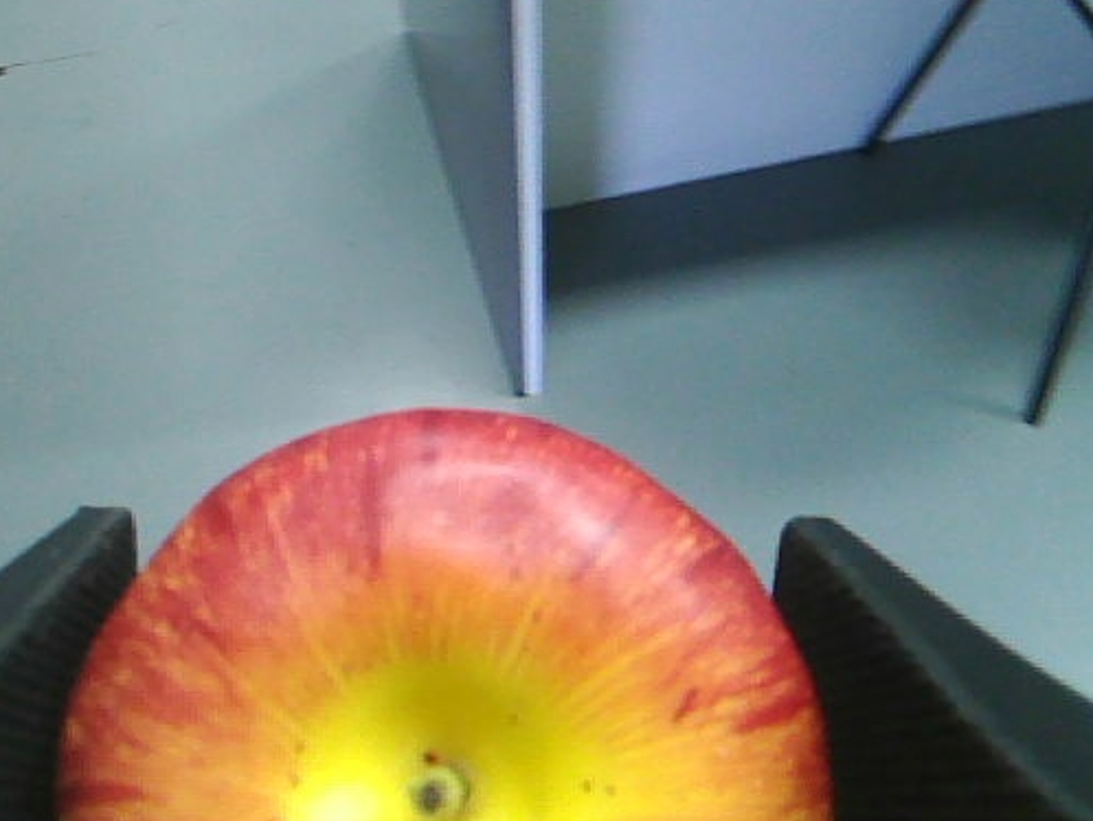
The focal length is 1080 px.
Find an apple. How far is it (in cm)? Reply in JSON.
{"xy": [437, 646], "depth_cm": 9.8}
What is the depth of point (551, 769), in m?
0.10
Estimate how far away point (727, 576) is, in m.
0.10
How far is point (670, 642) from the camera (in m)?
0.10
